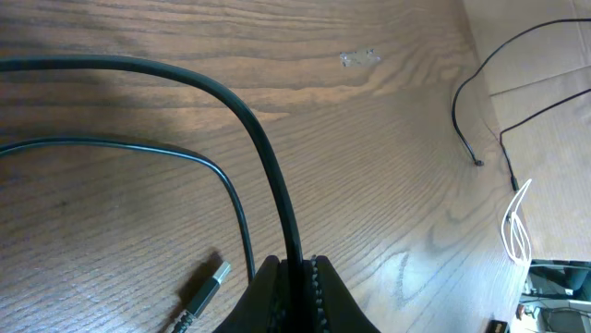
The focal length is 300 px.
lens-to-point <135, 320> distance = 15.3 centimetres
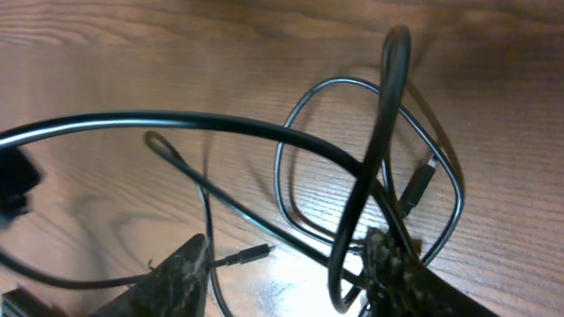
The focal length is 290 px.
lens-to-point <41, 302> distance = 43.0 centimetres
